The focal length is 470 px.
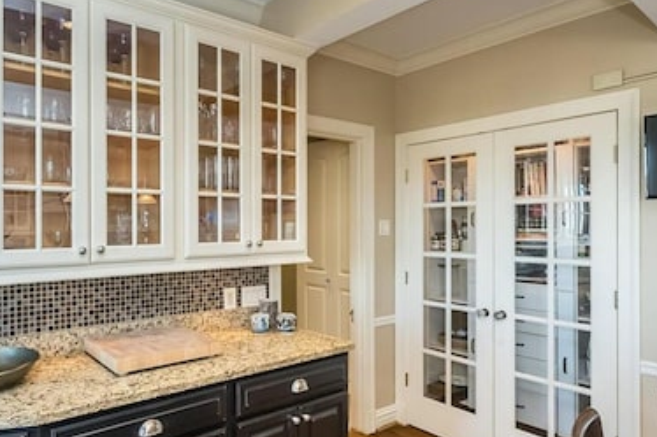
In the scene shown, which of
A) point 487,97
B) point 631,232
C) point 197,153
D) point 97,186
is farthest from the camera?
point 487,97

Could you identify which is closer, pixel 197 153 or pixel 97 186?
pixel 97 186

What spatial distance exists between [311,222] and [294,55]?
5.26ft

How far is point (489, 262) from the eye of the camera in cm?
325

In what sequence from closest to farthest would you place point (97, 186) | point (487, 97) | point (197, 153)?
point (97, 186) → point (197, 153) → point (487, 97)

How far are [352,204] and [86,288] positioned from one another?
6.62 ft

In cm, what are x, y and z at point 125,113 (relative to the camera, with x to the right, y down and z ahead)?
(-88, -46, 193)

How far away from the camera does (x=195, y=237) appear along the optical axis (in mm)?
2127

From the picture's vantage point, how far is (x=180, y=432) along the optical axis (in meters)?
1.67

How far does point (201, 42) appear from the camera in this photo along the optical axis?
2176mm

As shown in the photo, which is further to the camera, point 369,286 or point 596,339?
point 369,286

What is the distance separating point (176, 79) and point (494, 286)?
233cm

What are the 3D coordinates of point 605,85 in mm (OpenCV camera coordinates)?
(1408, -693, 2837)

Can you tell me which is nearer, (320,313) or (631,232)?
(631,232)

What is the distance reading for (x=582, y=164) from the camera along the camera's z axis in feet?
9.70

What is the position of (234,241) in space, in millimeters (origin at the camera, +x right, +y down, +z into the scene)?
(-485, 117, 2316)

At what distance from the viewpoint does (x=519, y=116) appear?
3.15 metres

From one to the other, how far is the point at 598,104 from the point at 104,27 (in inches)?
100

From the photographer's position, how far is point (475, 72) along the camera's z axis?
3.37 m

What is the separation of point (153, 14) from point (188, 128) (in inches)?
20.1

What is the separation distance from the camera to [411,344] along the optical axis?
3.61m

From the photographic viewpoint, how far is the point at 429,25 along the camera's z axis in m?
3.13

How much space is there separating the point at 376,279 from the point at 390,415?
1.04 meters
